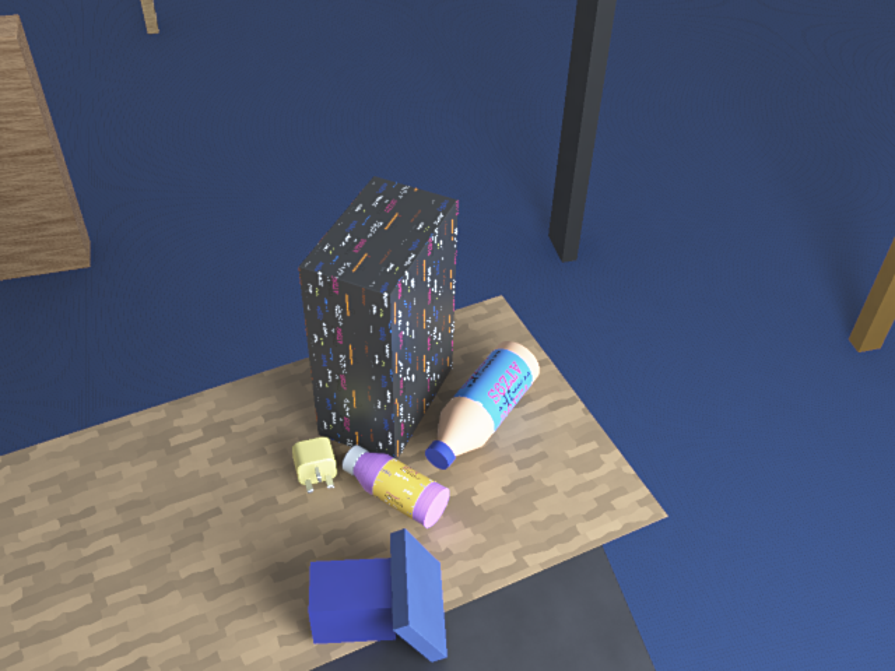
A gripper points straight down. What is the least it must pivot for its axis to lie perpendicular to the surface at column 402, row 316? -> 90 degrees.
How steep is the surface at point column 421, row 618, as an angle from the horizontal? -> 62 degrees.
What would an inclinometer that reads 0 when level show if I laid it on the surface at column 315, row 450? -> 0 degrees.
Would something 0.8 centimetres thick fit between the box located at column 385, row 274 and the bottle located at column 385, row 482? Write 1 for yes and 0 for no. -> 1
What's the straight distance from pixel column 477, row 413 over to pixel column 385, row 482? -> 12.6 centimetres.
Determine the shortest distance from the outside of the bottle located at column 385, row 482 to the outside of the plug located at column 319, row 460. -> 0.8 centimetres.
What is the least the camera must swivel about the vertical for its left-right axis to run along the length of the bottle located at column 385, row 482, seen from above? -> 34 degrees.
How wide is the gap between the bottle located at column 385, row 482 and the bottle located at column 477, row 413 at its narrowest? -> 2.4 centimetres.
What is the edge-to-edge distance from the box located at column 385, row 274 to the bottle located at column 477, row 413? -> 2.6 centimetres.
